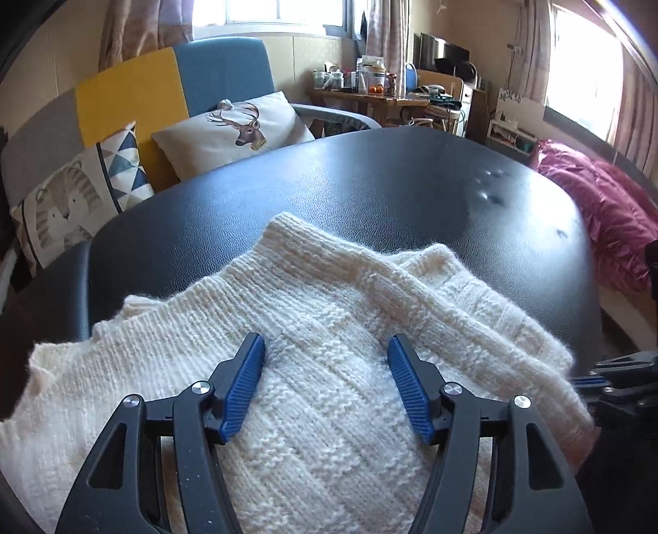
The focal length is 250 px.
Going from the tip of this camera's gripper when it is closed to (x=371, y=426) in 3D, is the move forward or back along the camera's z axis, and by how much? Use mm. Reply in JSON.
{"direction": "back", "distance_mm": 47}

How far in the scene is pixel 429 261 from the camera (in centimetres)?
15.4

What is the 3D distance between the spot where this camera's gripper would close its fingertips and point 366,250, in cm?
5.4

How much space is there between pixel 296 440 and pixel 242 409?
0.92 inches

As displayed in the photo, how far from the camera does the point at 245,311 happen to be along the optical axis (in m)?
0.124

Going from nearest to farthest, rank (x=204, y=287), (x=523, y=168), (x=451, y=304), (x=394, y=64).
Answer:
(x=451, y=304)
(x=204, y=287)
(x=523, y=168)
(x=394, y=64)

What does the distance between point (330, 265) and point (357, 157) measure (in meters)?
0.287

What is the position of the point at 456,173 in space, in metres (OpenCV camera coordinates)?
(0.207, -0.158, 0.337)

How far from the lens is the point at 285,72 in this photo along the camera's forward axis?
101.6cm

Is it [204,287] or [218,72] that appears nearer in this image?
[204,287]

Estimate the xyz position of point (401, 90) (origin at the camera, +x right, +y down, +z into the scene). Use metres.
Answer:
(0.447, -1.066, 1.139)

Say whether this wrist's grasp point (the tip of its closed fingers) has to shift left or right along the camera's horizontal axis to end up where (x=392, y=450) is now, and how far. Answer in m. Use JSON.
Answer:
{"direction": "right", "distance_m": 0.026}

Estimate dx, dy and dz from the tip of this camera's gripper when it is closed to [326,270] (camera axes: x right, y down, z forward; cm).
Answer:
(0.1, -3.6, 0.9)

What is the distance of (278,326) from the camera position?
0.385ft

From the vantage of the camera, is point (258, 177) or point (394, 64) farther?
point (394, 64)

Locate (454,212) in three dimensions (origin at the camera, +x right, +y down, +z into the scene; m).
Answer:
(0.145, -0.068, 0.252)

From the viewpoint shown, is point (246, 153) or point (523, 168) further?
point (246, 153)

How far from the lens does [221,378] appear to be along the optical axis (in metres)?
0.076

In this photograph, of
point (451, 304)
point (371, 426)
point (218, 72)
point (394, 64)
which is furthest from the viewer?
point (394, 64)

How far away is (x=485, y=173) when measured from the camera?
1.160 feet

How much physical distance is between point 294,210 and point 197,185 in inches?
6.62

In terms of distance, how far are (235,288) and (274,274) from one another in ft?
0.078

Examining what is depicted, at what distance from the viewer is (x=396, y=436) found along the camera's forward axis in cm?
7.9

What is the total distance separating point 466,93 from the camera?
1.463 metres

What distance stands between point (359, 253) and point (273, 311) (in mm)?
56

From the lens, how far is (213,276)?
14.0 cm

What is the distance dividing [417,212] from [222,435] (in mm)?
253
